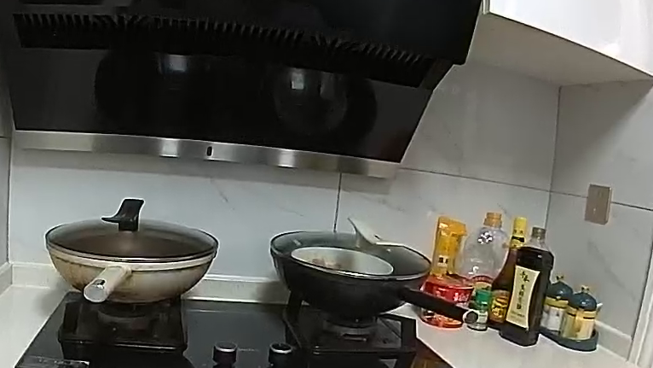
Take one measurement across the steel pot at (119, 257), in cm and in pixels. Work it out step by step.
True size ≈ 17.4 cm
Opposite edges: (118, 210), (154, 302)
Apparent size = √((154 − 118)² + (302 − 210)²) = 99 px
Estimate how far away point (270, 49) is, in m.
0.948
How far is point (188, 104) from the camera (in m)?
1.057
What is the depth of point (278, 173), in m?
1.225
